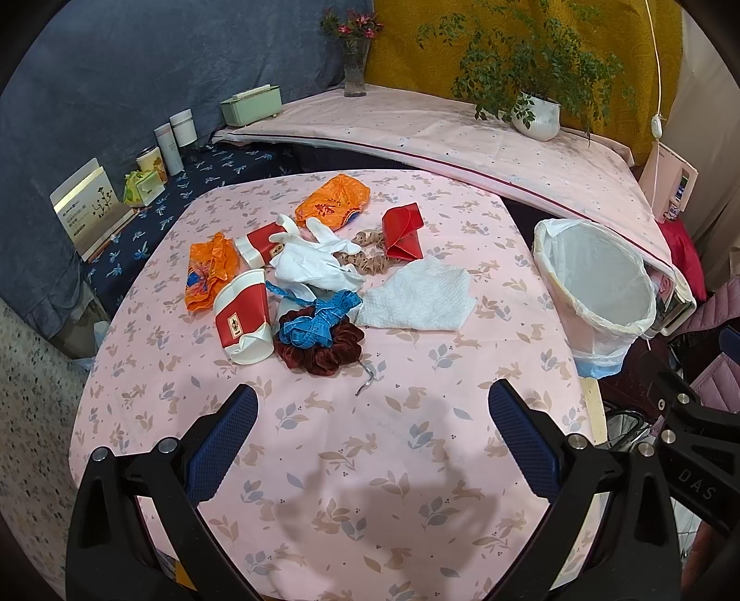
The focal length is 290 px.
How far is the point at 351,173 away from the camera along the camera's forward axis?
541 millimetres

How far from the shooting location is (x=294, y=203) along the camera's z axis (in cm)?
47.7

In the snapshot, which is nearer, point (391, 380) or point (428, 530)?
point (428, 530)

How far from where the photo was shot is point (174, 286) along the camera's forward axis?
374 mm

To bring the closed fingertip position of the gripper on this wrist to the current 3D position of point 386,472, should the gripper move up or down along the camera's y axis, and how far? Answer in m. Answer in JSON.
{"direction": "down", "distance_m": 0.115}

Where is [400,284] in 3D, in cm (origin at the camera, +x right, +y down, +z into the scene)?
(3.5, -1.9, 33.1)

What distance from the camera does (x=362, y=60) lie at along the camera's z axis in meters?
0.893

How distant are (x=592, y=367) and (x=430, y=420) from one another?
26.7cm

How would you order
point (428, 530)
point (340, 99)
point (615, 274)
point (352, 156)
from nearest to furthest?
1. point (428, 530)
2. point (615, 274)
3. point (352, 156)
4. point (340, 99)

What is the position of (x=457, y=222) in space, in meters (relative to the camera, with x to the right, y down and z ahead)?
(0.136, -0.123, 0.426)

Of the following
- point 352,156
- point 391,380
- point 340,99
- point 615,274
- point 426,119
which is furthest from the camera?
point 340,99

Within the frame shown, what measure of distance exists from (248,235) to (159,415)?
27.9cm

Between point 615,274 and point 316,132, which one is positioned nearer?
point 615,274

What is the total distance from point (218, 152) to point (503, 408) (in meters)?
1.112

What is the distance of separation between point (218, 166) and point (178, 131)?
24.1 cm

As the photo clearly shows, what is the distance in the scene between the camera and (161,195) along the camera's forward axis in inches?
25.49

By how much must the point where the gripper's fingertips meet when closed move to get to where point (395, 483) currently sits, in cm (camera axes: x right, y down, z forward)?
(2.1, 12.3, 7.8)

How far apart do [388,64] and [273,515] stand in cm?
146.9

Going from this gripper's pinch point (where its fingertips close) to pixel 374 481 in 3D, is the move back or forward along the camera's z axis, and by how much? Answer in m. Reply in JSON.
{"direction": "forward", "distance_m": 0.080}

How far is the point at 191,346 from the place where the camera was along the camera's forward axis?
0.304 meters

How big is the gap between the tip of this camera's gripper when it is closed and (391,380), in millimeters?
149

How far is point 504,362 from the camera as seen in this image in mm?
275

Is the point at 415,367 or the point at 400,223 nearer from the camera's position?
the point at 415,367

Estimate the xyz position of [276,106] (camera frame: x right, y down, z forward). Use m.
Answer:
(-0.335, -0.686, 0.798)

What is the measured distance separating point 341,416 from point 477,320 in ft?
0.598

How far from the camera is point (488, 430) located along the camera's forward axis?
23.2 cm

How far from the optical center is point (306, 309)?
280 mm
